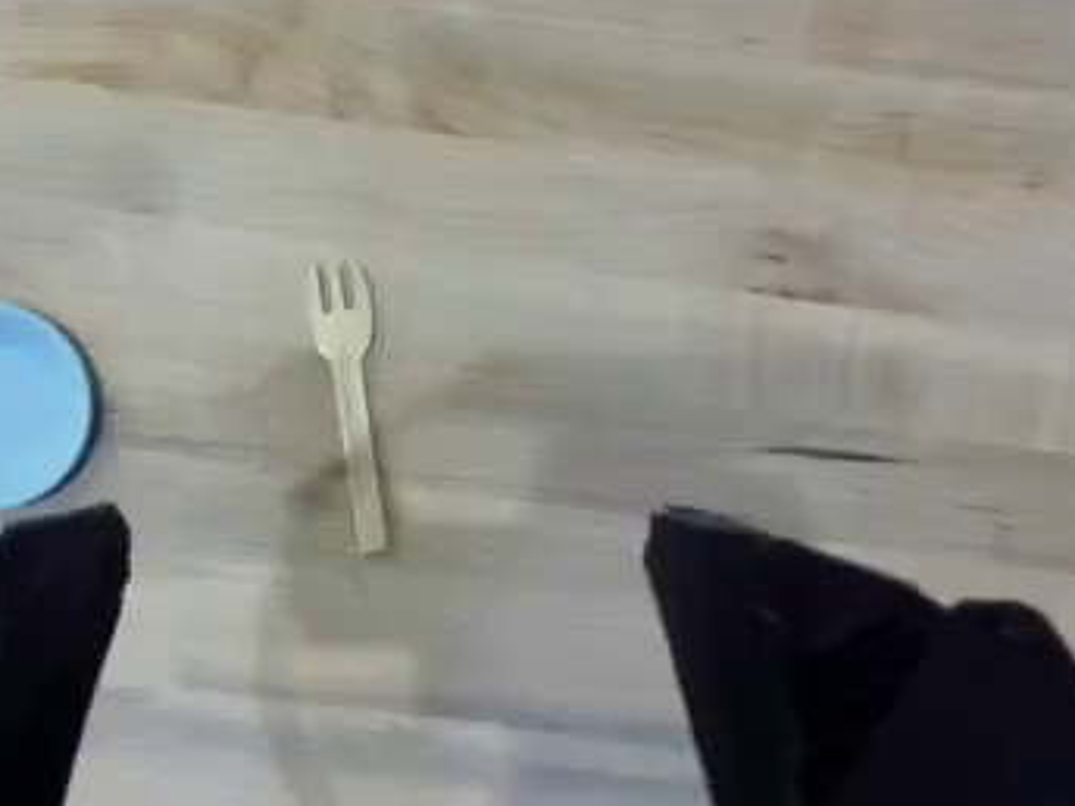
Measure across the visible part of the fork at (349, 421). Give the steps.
Real size ~ 11.2 cm
Edge pixels: (339, 260), (358, 550)
Size in the image = sqrt((358 - 339)**2 + (550 - 260)**2) = 291 px
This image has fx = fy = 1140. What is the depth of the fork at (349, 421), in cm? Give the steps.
Distance from the camera = focal length * real size / size in the image = 1140 * 11.2 / 291 = 43.9 cm
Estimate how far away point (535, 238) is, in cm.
44.2
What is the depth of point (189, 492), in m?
0.443
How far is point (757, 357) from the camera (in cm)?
44.4
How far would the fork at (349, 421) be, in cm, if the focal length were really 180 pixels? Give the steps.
Distance from the camera = focal length * real size / size in the image = 180 * 11.2 / 291 = 6.9 cm
